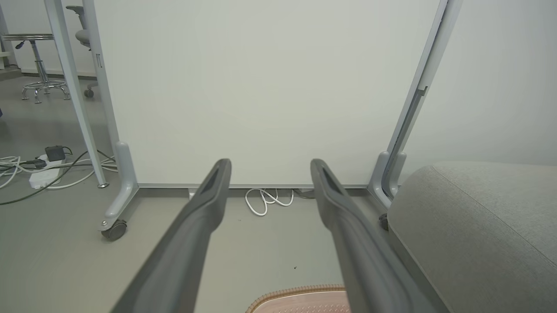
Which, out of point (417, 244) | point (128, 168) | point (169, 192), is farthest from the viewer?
point (169, 192)

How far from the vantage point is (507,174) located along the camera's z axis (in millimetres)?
494

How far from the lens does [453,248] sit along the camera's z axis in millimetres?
434

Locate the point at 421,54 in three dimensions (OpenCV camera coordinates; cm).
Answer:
(46.9, -30.8, 68.0)

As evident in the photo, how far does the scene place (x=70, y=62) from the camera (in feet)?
2.168

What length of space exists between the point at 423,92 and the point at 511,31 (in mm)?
343

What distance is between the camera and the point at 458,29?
64.8 centimetres

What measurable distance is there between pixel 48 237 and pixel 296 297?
0.760 metres

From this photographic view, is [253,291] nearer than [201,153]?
Yes

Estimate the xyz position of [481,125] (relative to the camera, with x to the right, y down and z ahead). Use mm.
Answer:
(822, -96, 828)

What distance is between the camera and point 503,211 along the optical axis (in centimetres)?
38.7

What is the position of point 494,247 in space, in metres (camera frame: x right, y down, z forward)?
(0.391, 0.178, 0.361)

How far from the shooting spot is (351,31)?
619 mm

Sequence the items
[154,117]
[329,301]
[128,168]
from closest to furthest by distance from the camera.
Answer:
1. [329,301]
2. [154,117]
3. [128,168]

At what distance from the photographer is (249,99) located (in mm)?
675

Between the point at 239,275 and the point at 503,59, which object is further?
the point at 503,59

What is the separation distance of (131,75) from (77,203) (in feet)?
1.742

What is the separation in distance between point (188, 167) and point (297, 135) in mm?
406

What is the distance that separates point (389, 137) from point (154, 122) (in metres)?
0.830

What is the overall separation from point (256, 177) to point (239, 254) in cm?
27.7

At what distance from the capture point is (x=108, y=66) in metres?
0.579

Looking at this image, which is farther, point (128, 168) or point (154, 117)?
point (128, 168)

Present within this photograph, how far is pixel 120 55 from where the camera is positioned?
571 millimetres
